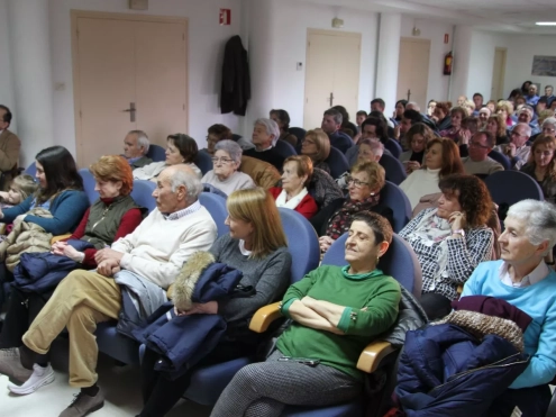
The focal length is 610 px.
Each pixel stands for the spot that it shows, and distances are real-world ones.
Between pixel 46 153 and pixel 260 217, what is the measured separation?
167cm

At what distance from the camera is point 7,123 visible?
5712 millimetres

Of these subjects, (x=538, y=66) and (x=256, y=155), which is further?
(x=538, y=66)

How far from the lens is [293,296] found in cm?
253

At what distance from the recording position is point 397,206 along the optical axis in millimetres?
3682

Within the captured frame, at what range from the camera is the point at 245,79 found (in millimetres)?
8426

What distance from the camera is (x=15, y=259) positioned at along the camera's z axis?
331 cm

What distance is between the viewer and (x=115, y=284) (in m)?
2.90

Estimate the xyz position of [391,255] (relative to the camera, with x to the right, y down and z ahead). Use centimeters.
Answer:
(48, 20, 262)

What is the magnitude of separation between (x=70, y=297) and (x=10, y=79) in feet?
13.3

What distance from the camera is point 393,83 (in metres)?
11.3

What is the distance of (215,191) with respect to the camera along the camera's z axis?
4216 mm

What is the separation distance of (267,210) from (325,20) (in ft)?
25.7

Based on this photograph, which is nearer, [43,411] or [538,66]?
[43,411]

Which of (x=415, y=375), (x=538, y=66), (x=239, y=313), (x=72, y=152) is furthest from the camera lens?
(x=538, y=66)

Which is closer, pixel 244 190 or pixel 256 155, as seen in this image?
pixel 244 190

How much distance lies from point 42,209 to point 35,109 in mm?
2684

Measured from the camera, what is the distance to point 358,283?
248 centimetres

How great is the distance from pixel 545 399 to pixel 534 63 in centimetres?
1817

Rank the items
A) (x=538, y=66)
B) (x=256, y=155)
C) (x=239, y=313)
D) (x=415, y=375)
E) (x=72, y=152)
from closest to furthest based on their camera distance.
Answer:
1. (x=415, y=375)
2. (x=239, y=313)
3. (x=256, y=155)
4. (x=72, y=152)
5. (x=538, y=66)

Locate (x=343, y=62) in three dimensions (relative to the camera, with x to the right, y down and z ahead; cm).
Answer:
(111, -250, 1048)

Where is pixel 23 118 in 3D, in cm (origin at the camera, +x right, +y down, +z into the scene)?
(-253, -89, 596)

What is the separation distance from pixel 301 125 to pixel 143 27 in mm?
3430
